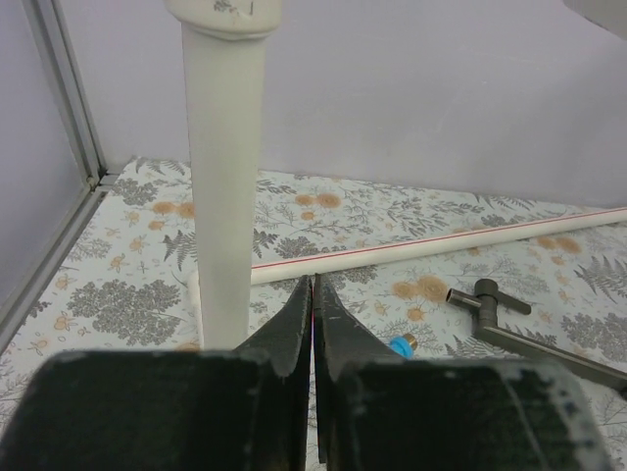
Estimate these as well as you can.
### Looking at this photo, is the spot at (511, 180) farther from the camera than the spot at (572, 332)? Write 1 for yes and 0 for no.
1

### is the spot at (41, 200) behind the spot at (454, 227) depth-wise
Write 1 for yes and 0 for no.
0

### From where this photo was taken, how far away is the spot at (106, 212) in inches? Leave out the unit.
21.4

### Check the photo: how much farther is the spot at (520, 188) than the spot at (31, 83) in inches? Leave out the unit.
8.8

